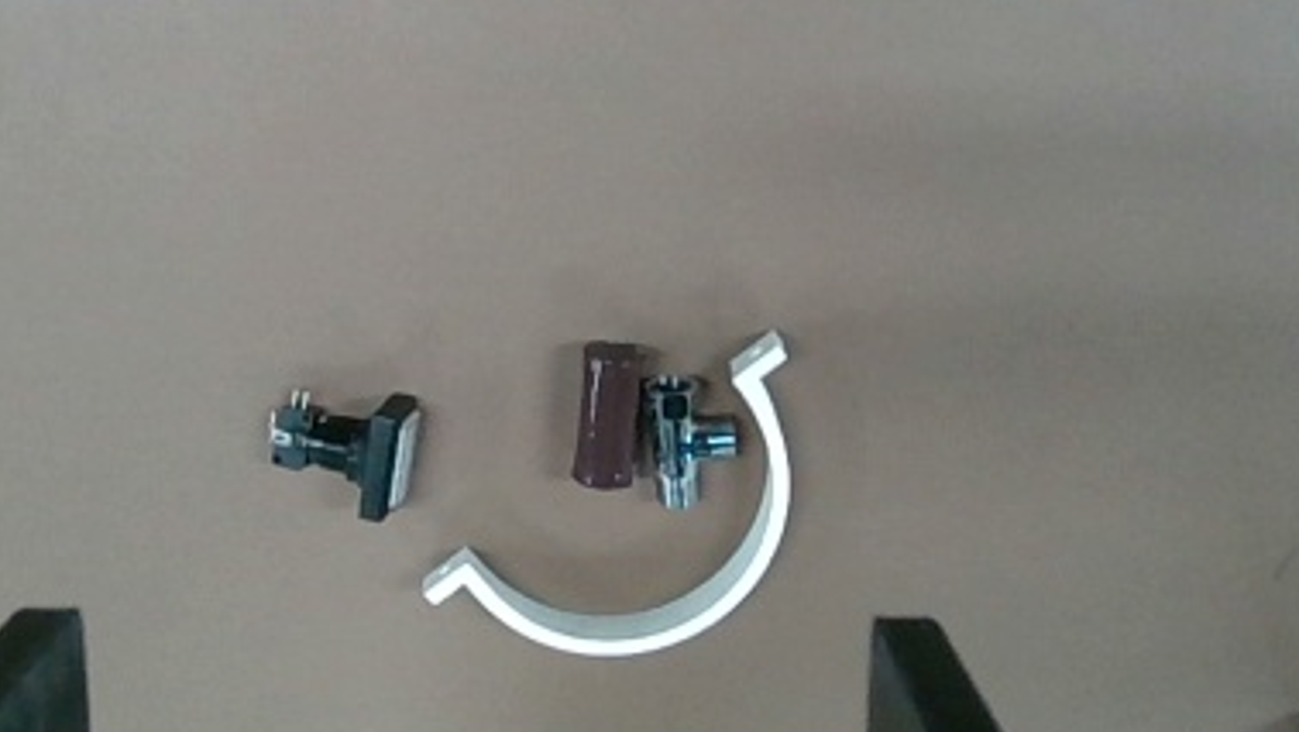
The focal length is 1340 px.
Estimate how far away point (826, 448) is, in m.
0.61
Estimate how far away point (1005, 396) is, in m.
0.61
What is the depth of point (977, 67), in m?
0.58
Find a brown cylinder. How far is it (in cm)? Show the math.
Position in the image: (606, 448)
Opposite edges: (603, 490), (616, 346)
Span in the image = sqrt((616 - 603)^2 + (490 - 346)^2) = 145 px
Real span ≈ 6.5 cm
Depth = focal length * real span / span in the image = 1340 * 6.5 / 145 = 60.1 cm
